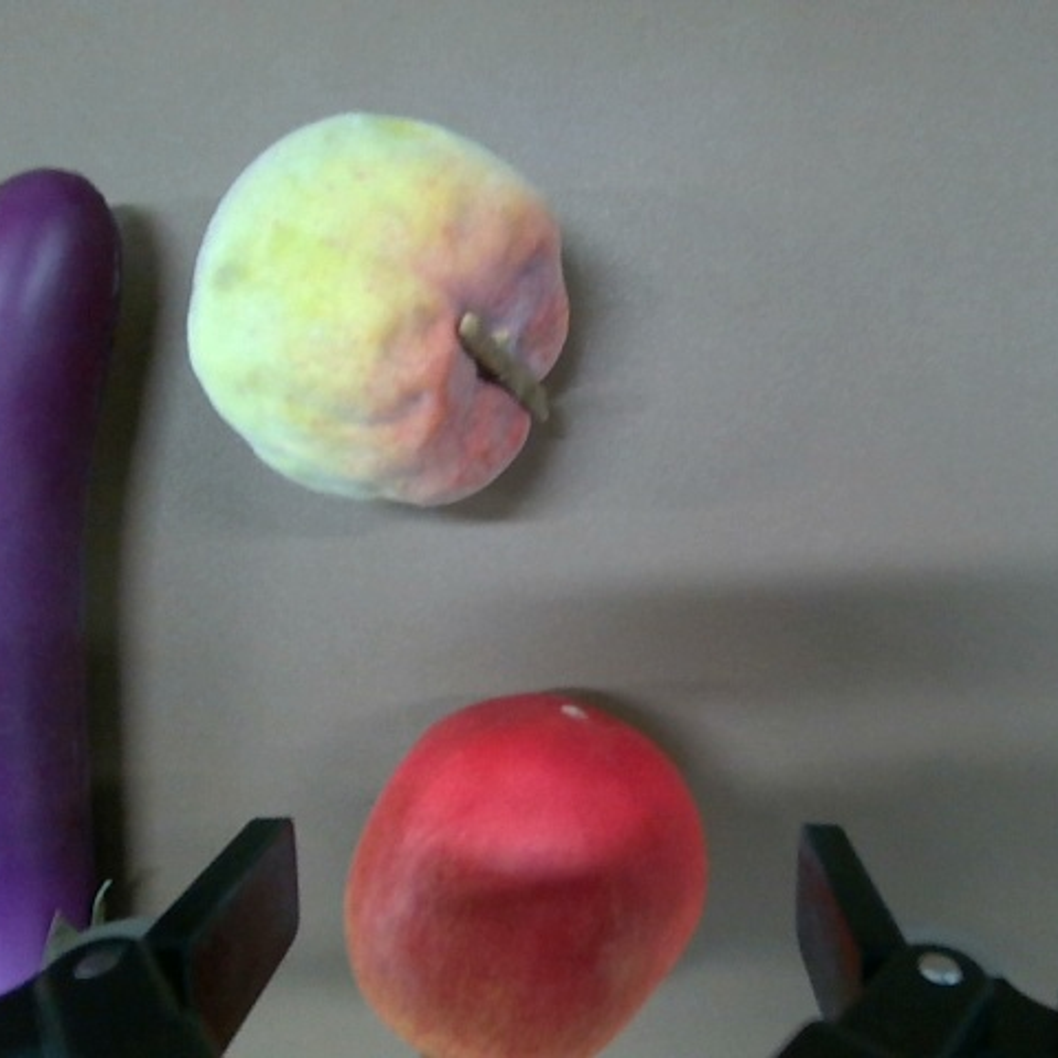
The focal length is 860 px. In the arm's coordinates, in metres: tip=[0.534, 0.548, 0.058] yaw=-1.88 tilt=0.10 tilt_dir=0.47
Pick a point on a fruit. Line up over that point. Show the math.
Fruit: pixel (525, 882)
Where the gripper would land: (555, 842)
Error right in the image ≈ -0.005 m
Error up in the image ≈ -0.005 m
Image right, in the arm's axes = (cos(yaw), sin(yaw)) = (cos(-1.88), sin(-1.88)) = (-0.304, -0.953)
Image up, in the arm's axes = (-sin(yaw), cos(yaw)) = (0.953, -0.304)
Move = error right × image right + error up × image up = -0.005 × (-0.304, -0.953) + (-0.005) × (0.953, -0.304) = (-0.003, 0.006) m
New position = tip + move = (0.534, 0.548) + (-0.003, 0.006) = (0.531, 0.554) m
Distance to move = √((-0.003)² + 0.006²) = 0.007 m
Lined up before the move (within 0.02 m)? 0.007 < 0.02, so yes
